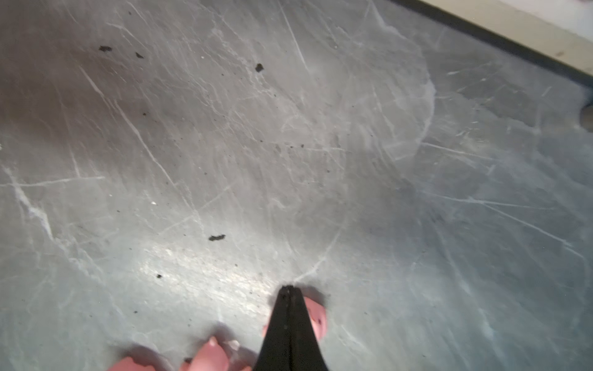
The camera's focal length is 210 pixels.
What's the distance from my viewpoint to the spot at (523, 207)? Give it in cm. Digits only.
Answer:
18.9
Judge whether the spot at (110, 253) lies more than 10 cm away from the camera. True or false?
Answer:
True.
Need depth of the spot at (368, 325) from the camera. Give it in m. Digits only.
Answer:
0.181
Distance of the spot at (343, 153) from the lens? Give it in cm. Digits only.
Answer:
18.0
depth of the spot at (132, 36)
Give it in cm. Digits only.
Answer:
16.9
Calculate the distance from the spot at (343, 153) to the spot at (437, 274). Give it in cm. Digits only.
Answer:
12.6
